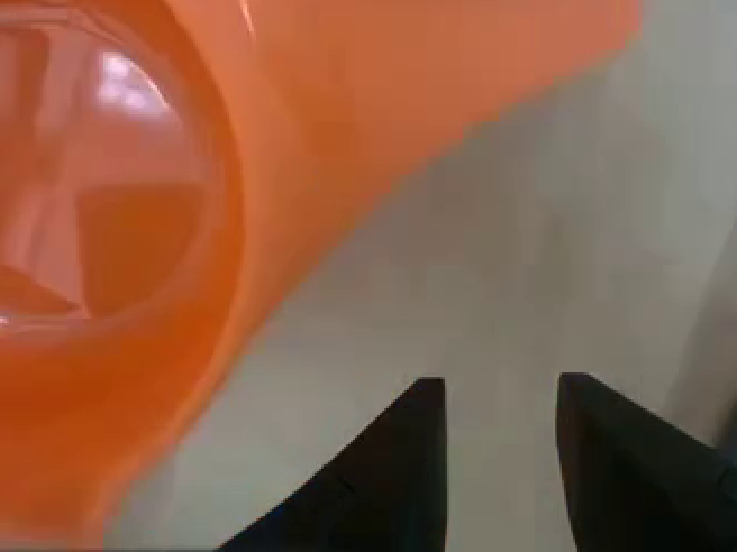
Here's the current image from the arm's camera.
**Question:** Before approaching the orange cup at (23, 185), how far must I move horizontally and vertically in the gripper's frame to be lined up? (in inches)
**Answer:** 4.0 in left; 0.8 in up.

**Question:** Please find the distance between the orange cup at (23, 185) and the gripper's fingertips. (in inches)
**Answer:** Approximately 4.7 in.

